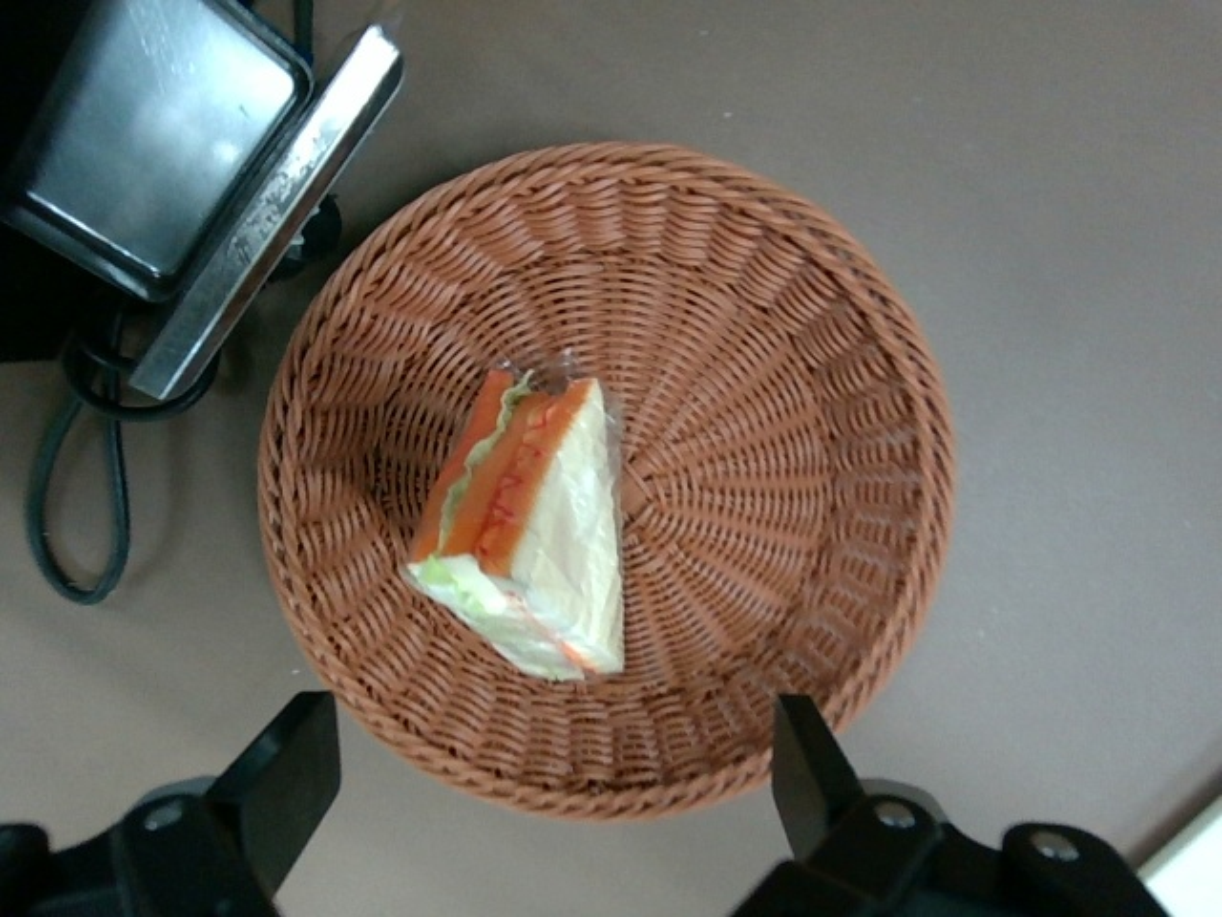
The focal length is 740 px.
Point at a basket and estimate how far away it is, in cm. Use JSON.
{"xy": [804, 402], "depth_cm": 34.6}
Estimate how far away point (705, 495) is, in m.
0.347
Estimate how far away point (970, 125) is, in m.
0.340
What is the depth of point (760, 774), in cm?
33.4
